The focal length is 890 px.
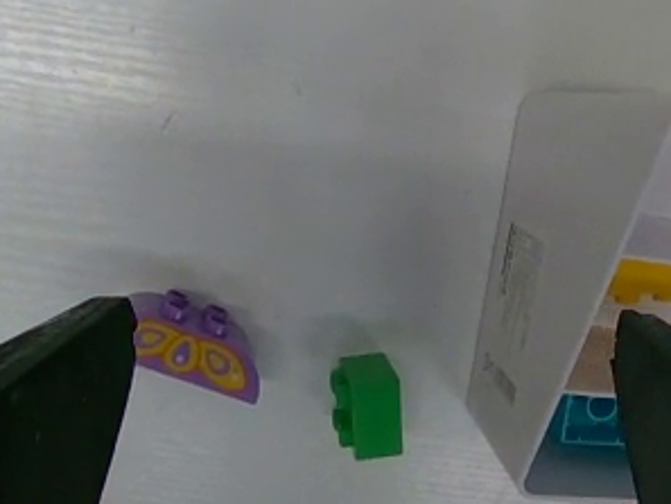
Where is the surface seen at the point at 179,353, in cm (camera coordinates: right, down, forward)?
(-5.5, 3.6, 32.4)

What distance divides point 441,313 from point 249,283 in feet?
0.263

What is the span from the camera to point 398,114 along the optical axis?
349mm

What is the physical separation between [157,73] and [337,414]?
14.9 cm

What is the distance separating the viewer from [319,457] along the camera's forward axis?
37.4cm

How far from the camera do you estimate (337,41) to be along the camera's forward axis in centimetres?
34.0

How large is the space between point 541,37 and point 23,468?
290 mm

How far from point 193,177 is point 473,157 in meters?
0.111

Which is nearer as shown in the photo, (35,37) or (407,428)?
(35,37)

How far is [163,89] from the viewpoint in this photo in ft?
1.097

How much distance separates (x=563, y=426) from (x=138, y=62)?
21.1cm

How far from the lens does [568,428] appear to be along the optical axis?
339 mm

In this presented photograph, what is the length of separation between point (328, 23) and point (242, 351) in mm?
128

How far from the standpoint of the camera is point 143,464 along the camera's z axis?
0.364 meters

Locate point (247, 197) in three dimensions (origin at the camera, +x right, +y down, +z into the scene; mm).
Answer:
(-34, -21, 347)

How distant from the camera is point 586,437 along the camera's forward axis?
33.9 centimetres

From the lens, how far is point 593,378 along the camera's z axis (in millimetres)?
301

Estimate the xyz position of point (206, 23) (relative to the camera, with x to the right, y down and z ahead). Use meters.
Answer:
(-0.047, -0.085, 0.332)

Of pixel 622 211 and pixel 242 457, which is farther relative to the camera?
pixel 242 457

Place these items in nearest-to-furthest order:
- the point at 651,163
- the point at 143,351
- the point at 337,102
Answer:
1. the point at 651,163
2. the point at 143,351
3. the point at 337,102

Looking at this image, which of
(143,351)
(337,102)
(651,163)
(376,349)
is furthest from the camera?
(376,349)

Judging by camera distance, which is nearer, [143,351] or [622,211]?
[622,211]

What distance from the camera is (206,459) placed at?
367mm
